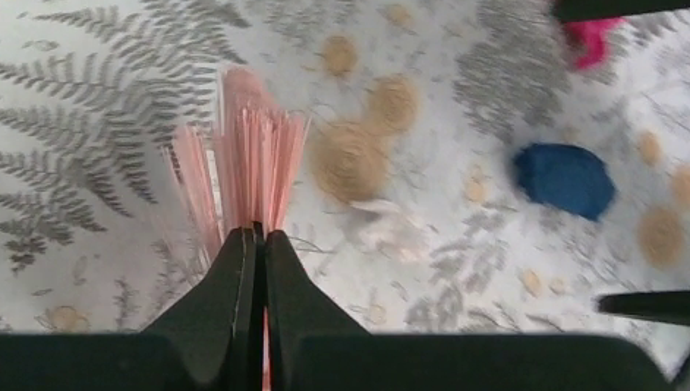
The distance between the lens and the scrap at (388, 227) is 0.316 m.
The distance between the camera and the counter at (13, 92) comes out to 0.254 m.
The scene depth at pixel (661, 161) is 0.427 m.
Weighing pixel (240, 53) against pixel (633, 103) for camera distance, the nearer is pixel (240, 53).
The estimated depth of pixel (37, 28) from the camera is 0.259 m.
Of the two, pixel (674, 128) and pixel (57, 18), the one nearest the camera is pixel (57, 18).
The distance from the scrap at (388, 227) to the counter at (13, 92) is 0.184 m.
